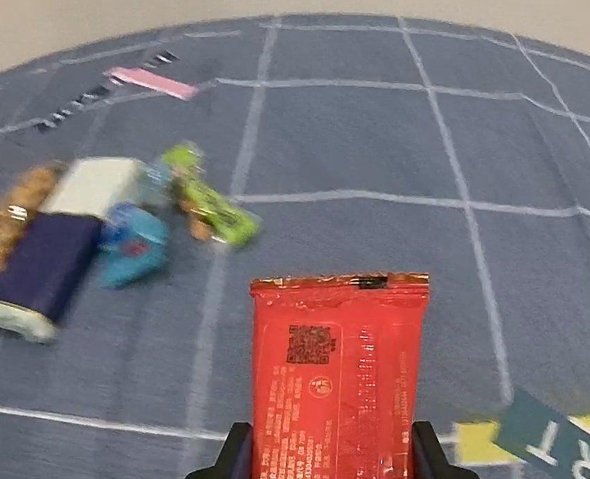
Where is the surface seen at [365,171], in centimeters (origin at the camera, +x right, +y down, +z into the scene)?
(3.9, -3.9, 23.7)

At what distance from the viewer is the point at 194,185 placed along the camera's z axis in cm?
21.2

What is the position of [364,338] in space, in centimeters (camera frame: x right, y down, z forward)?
(2.1, 3.0, 12.3)

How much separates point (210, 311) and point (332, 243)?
0.215 ft

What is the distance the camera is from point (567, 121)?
28.0cm

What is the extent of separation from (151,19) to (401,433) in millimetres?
487

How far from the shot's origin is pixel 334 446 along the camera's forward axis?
3.98 inches

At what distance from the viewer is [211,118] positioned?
28.3 centimetres

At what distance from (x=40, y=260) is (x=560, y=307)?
0.258m

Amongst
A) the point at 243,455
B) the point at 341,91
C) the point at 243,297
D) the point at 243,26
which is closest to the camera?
the point at 243,455

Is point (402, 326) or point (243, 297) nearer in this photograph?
point (402, 326)

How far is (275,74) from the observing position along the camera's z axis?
0.318 meters

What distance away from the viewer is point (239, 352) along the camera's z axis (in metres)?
0.169

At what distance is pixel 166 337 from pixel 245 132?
0.479ft

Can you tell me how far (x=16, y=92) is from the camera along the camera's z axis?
15.13 inches

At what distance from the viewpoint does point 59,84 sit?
36.8cm

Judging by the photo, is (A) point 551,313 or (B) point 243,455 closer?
(B) point 243,455

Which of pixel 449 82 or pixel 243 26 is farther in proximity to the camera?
pixel 243 26

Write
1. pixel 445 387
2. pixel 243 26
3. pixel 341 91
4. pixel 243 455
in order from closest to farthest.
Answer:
1. pixel 243 455
2. pixel 445 387
3. pixel 341 91
4. pixel 243 26

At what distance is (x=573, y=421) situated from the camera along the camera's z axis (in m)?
0.136

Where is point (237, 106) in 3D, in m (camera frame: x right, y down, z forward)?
(-0.041, -0.095, 0.290)

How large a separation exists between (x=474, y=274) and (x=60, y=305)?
19.9 cm

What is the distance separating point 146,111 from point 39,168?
0.317 ft
